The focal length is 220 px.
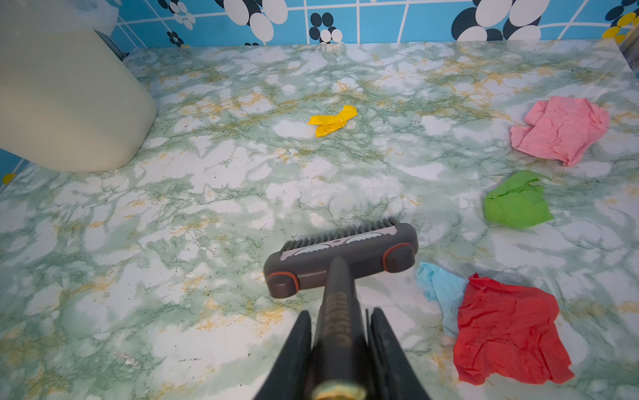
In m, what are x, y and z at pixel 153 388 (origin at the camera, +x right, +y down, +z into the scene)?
(-0.207, 0.206, 0.251)

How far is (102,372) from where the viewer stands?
266 millimetres

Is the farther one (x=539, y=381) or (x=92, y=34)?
(x=92, y=34)

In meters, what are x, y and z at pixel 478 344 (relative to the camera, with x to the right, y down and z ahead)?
(0.135, 0.136, 0.215)

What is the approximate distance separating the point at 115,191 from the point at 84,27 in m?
0.231

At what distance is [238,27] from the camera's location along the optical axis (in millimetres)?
522

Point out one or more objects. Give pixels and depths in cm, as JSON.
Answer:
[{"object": "yellow scrap", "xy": [333, 120], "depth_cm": 38.6}, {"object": "grey brush", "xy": [343, 253], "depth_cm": 17.2}]

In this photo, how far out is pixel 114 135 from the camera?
386mm

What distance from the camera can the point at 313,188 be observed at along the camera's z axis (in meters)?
0.344

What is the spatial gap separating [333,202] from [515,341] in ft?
0.802

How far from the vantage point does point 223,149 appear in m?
0.405

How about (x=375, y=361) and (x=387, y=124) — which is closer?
(x=375, y=361)

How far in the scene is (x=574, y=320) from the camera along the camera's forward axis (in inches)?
9.32

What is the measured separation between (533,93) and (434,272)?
0.349 meters

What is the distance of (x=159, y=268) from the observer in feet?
1.035

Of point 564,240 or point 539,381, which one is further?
point 564,240

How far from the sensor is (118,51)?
0.612 meters
